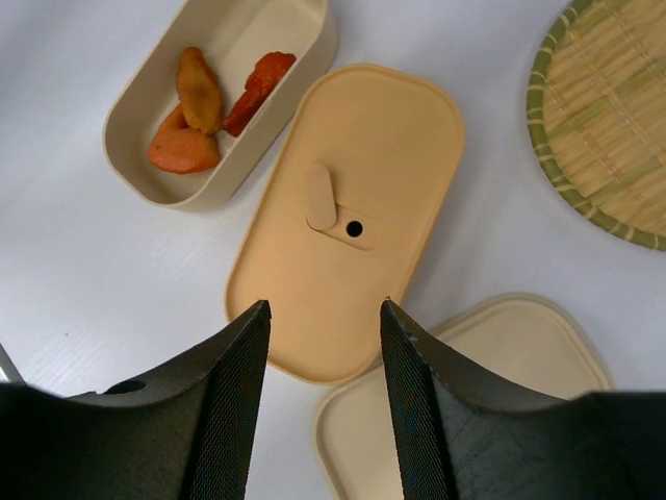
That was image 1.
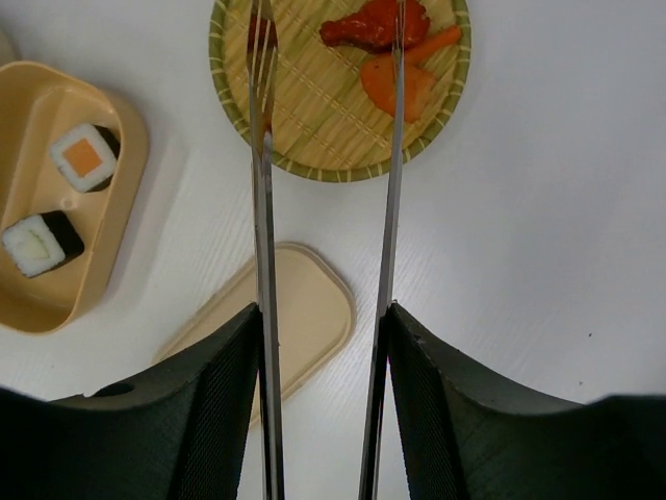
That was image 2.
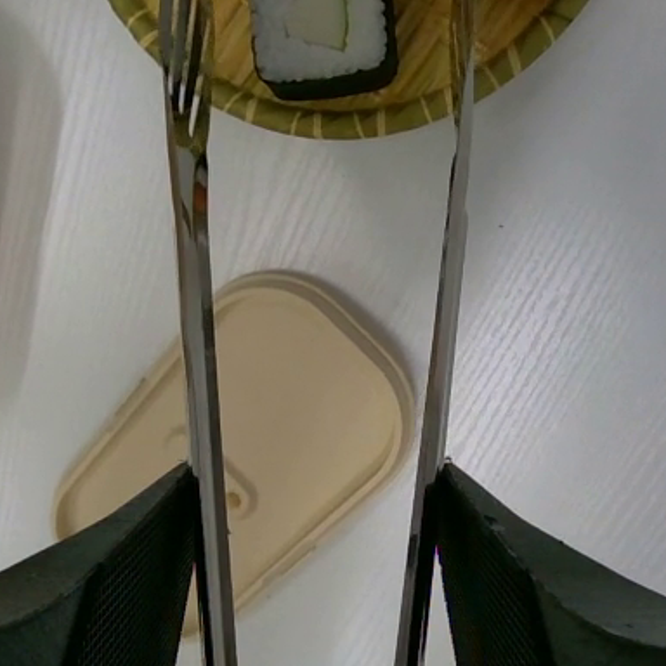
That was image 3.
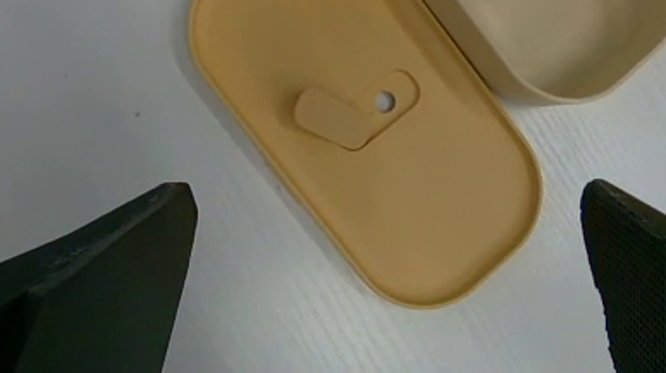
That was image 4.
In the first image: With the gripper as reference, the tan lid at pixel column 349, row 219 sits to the right.
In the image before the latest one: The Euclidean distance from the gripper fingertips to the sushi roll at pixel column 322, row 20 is 13.4 cm.
